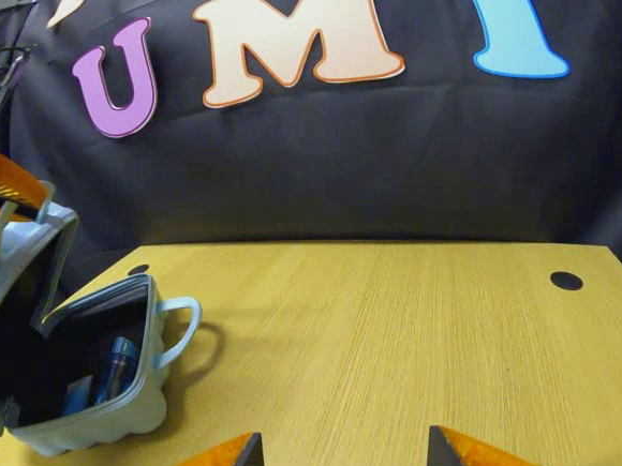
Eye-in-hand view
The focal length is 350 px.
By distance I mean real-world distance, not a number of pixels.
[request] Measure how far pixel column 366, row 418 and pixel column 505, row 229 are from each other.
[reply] About 0.518 m
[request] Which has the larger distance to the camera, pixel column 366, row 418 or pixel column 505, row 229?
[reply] Pixel column 505, row 229
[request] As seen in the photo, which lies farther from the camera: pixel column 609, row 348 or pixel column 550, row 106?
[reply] Pixel column 550, row 106
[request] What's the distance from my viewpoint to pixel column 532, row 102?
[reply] About 0.487 m
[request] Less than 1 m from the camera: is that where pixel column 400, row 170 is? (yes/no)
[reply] Yes
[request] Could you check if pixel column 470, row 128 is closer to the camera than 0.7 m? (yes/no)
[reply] Yes
